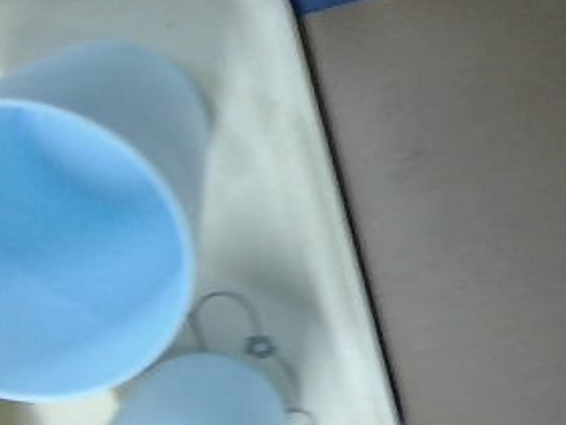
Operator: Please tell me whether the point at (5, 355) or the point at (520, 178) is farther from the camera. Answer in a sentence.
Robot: Of the point at (5, 355) and the point at (520, 178), the one with the larger depth is the point at (520, 178).
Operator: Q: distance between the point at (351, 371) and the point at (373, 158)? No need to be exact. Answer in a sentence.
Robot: The direct distance between the point at (351, 371) and the point at (373, 158) works out to 0.08 meters.
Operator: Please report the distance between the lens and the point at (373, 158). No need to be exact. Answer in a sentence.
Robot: The depth of the point at (373, 158) is 0.29 meters.
